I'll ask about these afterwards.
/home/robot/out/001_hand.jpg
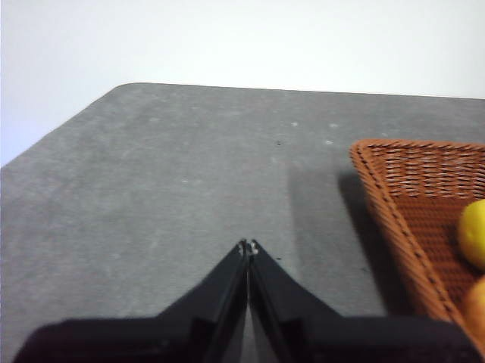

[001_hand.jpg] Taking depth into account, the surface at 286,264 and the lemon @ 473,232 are 15.0 centimeters apart.
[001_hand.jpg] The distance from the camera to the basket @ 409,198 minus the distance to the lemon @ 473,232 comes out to 10.4 centimeters.
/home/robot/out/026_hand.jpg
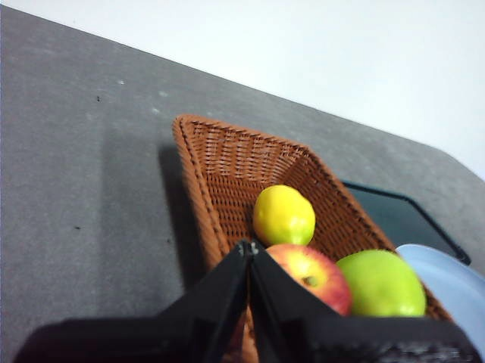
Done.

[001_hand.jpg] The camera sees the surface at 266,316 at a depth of 8.7 centimeters.
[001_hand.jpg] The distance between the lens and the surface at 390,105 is 67.4 centimeters.
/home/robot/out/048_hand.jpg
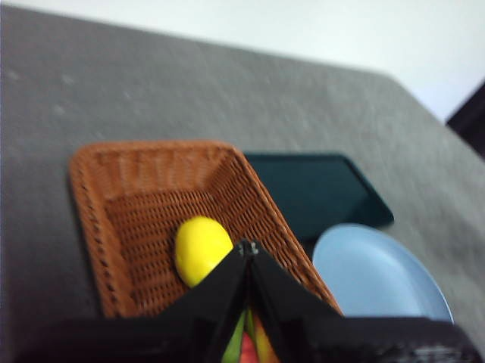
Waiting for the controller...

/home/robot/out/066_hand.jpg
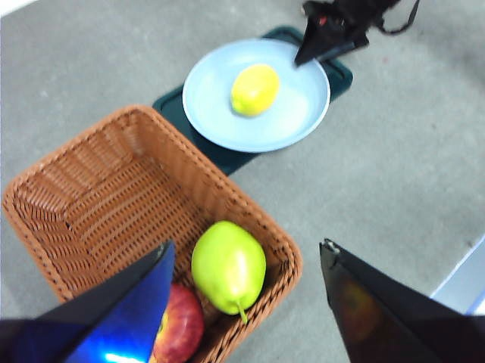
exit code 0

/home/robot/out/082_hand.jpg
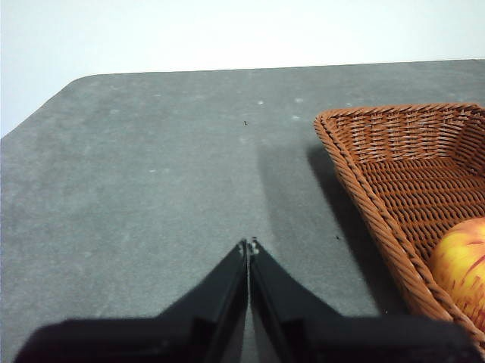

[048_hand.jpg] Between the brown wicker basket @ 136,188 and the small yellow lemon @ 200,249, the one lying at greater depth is the brown wicker basket.
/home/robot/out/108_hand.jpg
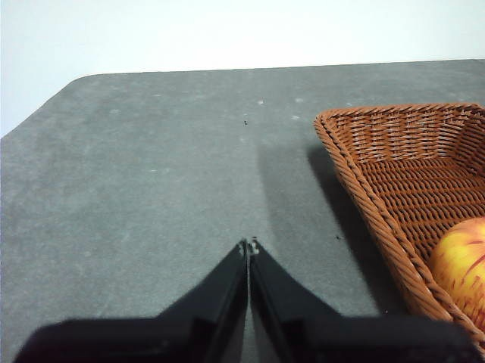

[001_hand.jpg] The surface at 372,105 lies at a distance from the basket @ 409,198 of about 34.8 centimeters.
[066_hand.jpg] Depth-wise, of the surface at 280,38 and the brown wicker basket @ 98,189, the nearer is the brown wicker basket @ 98,189.
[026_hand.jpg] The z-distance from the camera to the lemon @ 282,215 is 30.3 centimeters.
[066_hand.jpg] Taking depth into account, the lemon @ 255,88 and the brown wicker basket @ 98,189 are 23.3 centimeters apart.
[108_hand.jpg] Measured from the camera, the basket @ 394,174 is 36.2 centimeters away.
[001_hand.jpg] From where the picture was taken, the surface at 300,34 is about 68.2 centimeters away.
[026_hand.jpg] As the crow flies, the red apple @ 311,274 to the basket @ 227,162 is 21.4 centimeters.
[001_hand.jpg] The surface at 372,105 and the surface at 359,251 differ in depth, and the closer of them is the surface at 359,251.
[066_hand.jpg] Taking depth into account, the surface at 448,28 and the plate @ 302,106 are 29.5 centimeters apart.
